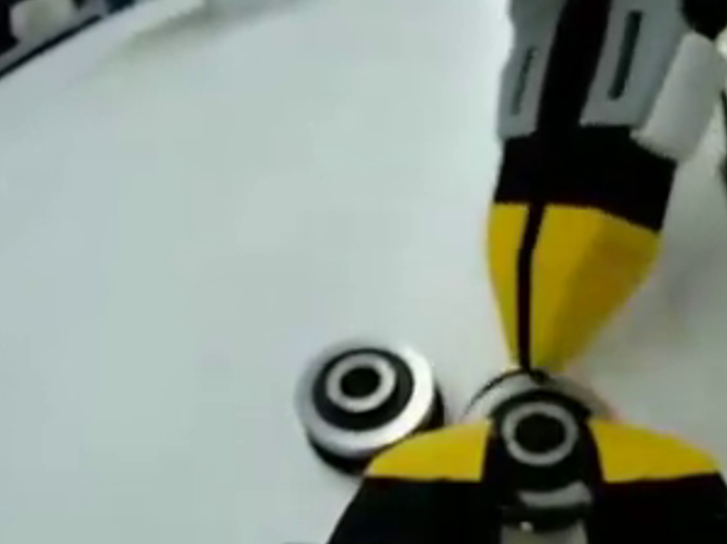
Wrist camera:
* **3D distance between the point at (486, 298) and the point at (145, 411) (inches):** 5.5
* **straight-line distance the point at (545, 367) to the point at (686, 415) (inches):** 2.0
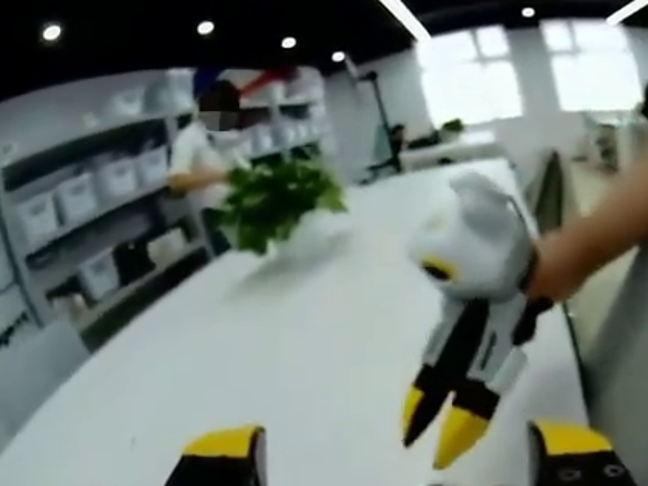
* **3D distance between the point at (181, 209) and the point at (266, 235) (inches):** 95.2
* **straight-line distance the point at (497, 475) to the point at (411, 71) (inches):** 208.3
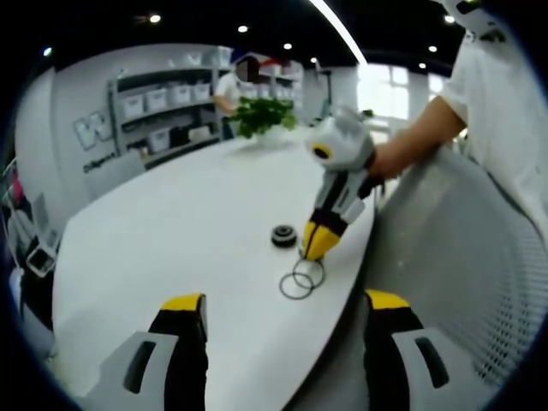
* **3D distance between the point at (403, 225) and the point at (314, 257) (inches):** 6.6
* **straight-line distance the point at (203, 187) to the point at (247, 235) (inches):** 12.5
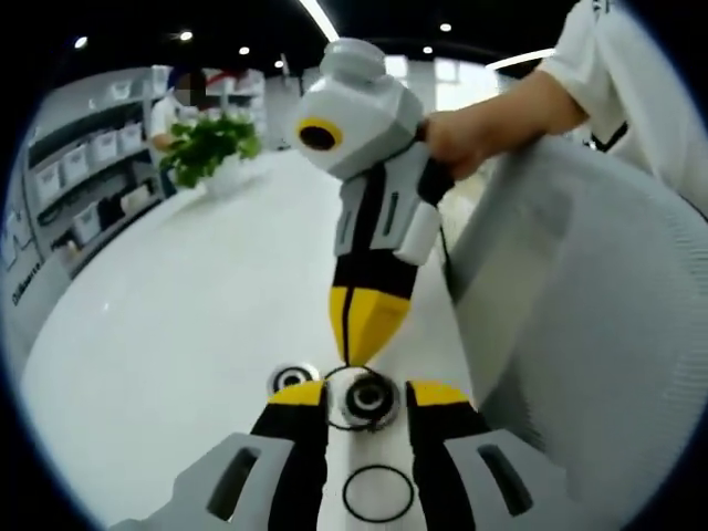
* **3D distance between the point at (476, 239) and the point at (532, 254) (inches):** 3.0
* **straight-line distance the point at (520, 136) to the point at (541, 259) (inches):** 4.6
